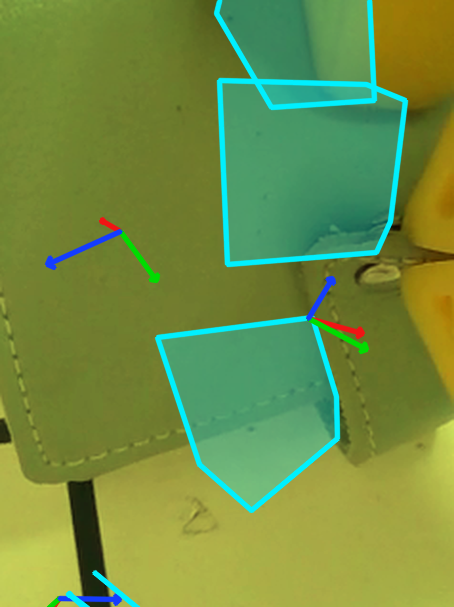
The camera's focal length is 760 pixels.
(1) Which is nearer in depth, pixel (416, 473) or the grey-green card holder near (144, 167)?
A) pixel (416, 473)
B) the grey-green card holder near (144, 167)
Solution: B)
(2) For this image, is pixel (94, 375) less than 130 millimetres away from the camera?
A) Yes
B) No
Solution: A)
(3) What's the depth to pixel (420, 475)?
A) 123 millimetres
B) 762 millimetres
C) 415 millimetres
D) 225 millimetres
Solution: A)
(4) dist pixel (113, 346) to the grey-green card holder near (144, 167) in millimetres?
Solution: 22 millimetres
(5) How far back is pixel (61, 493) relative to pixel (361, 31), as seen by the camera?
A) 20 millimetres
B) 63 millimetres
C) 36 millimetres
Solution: C)
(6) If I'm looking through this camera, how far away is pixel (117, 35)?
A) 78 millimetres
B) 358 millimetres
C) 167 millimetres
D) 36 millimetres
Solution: A)
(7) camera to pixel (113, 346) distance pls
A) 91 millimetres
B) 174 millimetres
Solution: A)
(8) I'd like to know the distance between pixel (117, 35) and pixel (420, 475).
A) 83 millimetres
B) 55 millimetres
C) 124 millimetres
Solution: A)
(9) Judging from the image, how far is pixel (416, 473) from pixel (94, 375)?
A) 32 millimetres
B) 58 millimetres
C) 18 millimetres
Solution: B)
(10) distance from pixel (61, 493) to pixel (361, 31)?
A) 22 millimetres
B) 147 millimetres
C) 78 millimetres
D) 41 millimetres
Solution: C)
